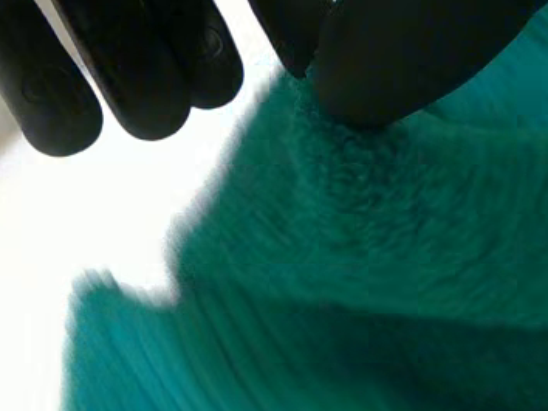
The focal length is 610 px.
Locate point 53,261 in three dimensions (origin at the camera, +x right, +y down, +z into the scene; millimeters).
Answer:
(-124, 31, 337)

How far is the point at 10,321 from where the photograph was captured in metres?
0.324

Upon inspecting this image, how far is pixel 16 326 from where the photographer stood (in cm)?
31.8

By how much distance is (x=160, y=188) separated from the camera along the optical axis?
12.46 inches

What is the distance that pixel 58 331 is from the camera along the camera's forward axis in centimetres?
28.8

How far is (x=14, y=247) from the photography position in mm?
387

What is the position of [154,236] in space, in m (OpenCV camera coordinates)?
(-0.057, 0.014, 0.289)

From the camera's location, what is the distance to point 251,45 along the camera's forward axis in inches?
14.66

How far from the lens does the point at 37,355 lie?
0.934ft

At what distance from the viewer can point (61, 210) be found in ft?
1.242

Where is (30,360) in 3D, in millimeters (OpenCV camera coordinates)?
(-116, 73, 287)

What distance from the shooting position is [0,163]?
21.07 inches
